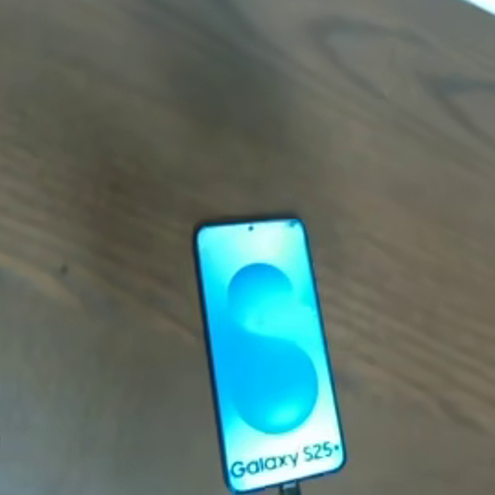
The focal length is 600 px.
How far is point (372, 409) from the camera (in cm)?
38.2
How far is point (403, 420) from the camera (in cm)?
38.6
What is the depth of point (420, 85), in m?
0.48
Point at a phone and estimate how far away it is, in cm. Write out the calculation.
Pixel: (264, 459)
Edge pixels: (250, 220), (287, 480)
Apparent size = √((287 - 250)² + (480 - 220)²) = 263 px
Real size ≈ 15.6 cm
Depth = focal length · real size / apparent size = 600 · 15.6 / 263 = 35.6 cm
